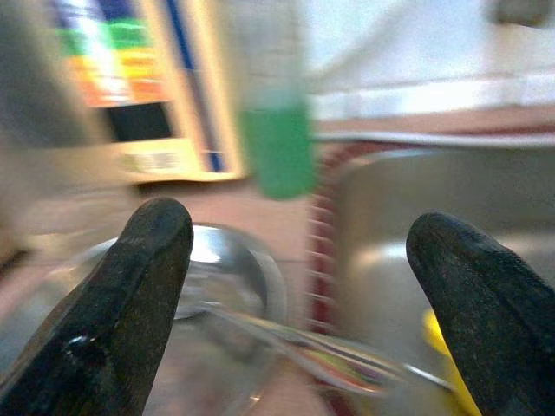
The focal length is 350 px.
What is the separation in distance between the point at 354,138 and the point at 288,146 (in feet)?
0.439

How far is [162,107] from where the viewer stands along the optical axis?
0.917 feet

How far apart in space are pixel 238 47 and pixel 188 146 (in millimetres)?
94

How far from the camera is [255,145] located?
29.0 cm

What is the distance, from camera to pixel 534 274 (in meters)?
0.068

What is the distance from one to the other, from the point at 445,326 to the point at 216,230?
6.87 inches

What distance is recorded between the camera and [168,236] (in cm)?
8.2

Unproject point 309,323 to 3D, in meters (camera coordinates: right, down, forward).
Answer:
(0.017, 0.066, 0.198)

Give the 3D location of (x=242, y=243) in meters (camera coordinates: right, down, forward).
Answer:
(-0.024, 0.024, 0.225)

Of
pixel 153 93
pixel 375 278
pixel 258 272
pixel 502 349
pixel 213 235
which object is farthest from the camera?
pixel 375 278

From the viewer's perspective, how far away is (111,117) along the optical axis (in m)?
0.289

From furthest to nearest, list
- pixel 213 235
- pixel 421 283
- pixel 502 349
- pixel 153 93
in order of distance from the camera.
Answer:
1. pixel 153 93
2. pixel 213 235
3. pixel 421 283
4. pixel 502 349

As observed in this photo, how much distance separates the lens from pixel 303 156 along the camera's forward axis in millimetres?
296

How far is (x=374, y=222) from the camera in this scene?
410 mm

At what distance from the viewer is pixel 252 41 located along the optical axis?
0.240m

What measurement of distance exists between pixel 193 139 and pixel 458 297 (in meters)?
0.254

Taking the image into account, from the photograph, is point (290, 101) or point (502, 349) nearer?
point (502, 349)

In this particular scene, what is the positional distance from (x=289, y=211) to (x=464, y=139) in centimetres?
20.9

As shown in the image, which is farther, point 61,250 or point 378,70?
point 378,70

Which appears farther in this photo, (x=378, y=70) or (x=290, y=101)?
(x=378, y=70)

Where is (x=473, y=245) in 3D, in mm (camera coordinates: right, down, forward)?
(44, 9, 78)

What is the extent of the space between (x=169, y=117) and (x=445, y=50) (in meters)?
0.315

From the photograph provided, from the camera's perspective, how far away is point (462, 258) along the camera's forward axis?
78 mm
